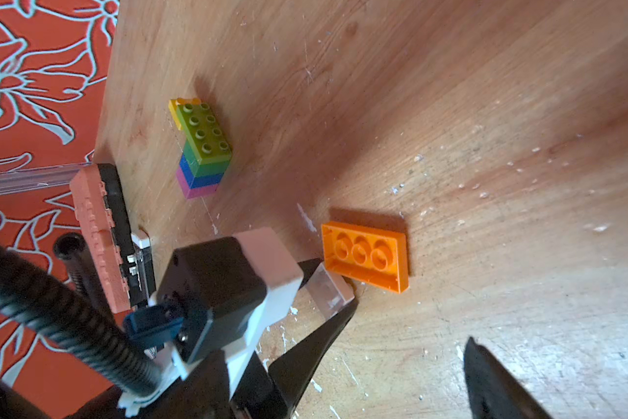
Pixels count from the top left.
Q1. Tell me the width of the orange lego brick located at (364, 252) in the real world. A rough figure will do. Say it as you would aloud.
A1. Thirty-five millimetres

